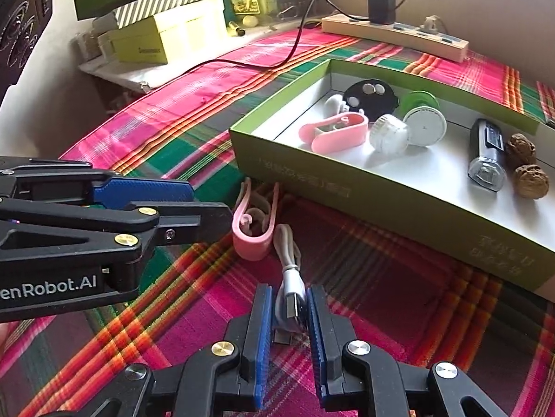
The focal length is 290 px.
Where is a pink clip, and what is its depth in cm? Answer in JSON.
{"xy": [346, 130], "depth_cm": 18.5}
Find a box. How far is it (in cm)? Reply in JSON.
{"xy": [457, 222], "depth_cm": 11.7}
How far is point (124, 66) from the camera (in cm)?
48.6
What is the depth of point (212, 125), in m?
0.245
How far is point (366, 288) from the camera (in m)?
0.134
